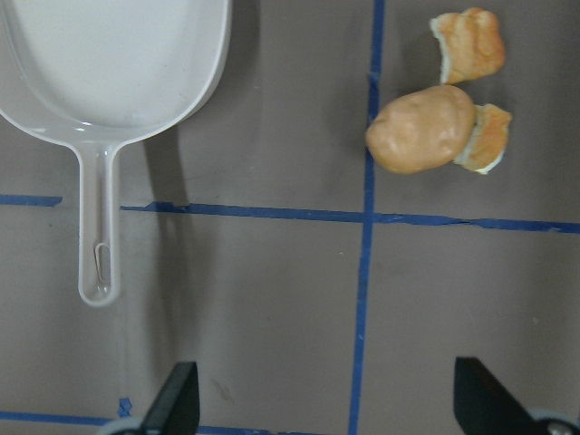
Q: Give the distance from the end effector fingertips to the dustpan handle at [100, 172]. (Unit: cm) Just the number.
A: 26.1
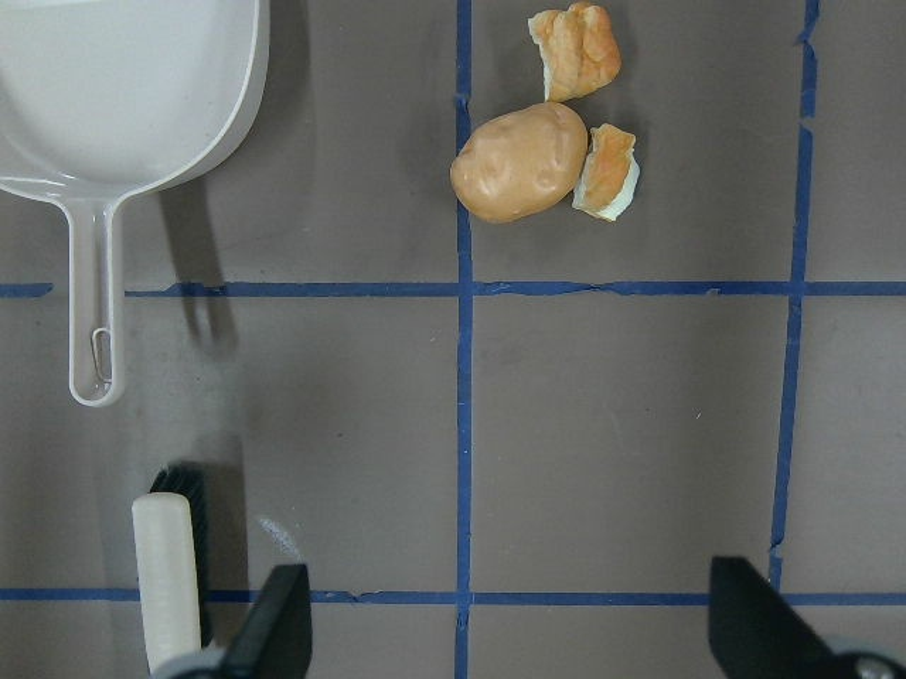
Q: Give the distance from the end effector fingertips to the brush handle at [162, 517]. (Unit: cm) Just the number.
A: 36.0
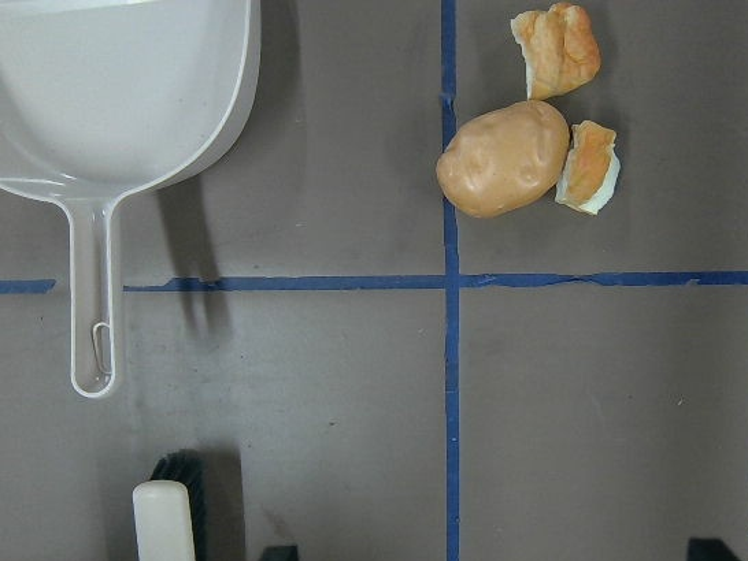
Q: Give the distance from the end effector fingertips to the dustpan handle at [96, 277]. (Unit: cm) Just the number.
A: 34.8
